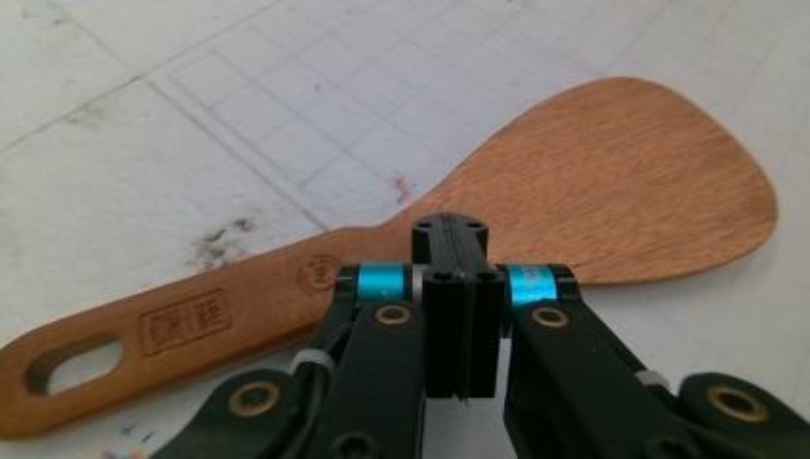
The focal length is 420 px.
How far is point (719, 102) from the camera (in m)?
0.164
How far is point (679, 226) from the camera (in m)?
0.109
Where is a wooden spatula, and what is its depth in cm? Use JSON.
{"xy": [612, 180], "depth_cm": 11.8}
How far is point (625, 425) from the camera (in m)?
0.045
